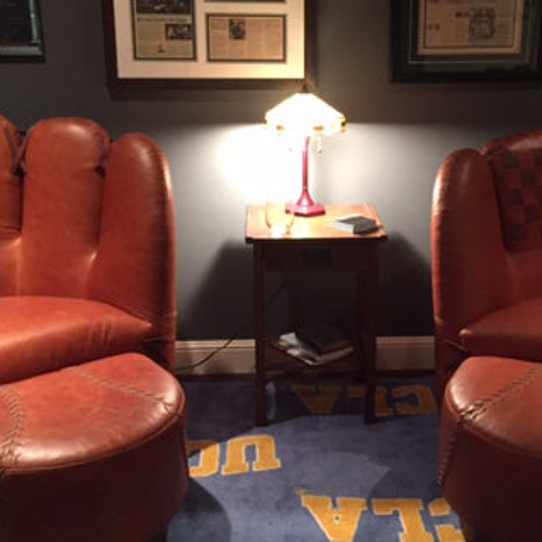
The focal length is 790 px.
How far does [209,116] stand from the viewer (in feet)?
10.2

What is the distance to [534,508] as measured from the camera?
6.47 ft

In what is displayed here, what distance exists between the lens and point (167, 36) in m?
2.99

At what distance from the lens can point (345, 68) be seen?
10.0ft

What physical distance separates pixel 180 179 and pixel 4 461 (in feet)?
4.95

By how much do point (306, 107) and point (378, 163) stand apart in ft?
1.67

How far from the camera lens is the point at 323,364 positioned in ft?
9.58

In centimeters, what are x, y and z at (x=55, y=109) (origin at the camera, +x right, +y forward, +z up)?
(-84, 311, 63)

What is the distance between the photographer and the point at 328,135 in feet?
10.00

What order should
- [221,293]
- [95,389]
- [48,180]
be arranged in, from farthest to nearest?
[221,293]
[48,180]
[95,389]

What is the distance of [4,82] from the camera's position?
3.08 metres

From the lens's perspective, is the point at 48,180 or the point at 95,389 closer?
the point at 95,389

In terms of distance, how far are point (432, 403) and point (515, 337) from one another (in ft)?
2.33

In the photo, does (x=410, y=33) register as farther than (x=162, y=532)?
Yes

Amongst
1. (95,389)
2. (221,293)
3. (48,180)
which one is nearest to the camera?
(95,389)

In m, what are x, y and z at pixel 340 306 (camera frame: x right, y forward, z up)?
(0.29, 3.29, -0.15)

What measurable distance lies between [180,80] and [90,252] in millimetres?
778

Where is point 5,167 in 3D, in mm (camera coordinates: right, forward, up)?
(-916, 2786, 361)

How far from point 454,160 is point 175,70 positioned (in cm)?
115

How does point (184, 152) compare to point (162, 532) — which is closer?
point (162, 532)

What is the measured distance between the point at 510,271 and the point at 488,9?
104 cm

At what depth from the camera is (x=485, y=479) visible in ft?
6.73

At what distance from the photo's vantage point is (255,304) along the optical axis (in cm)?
283
